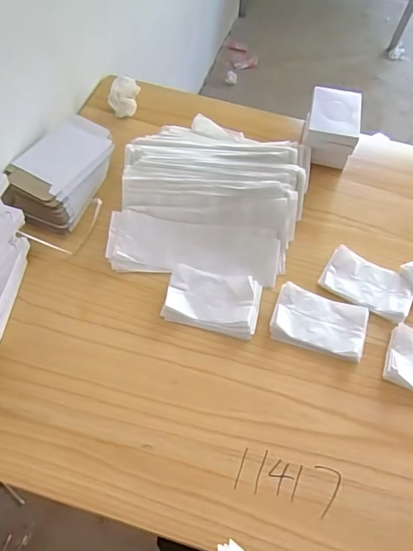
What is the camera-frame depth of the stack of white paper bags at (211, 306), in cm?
62.6
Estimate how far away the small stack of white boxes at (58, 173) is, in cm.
71.9
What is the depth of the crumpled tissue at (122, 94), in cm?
84.3
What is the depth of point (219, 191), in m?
0.682
